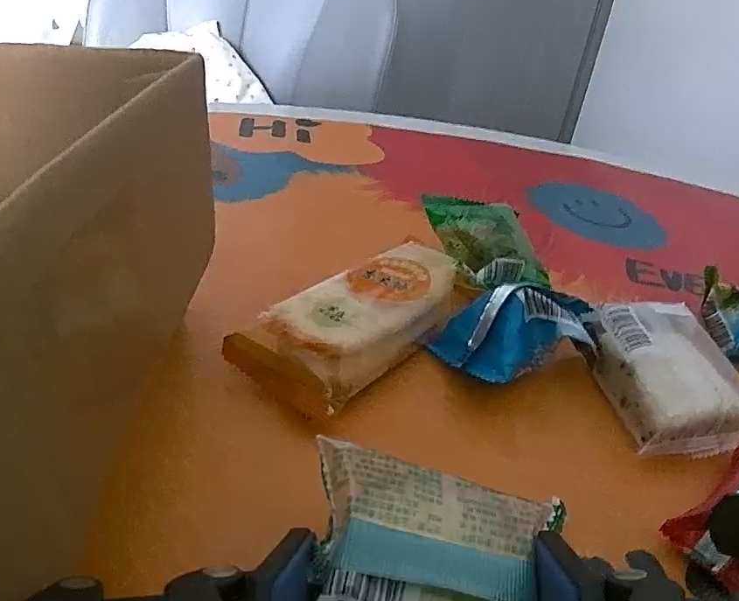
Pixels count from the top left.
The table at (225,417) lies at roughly 208 mm from the camera.
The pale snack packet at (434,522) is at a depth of 134 mm.
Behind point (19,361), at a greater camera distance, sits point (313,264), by 188 mm.
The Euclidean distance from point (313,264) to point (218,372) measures 86 mm.
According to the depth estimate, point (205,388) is 218 mm from the camera.
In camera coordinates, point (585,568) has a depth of 110 mm.
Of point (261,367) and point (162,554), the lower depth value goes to point (162,554).
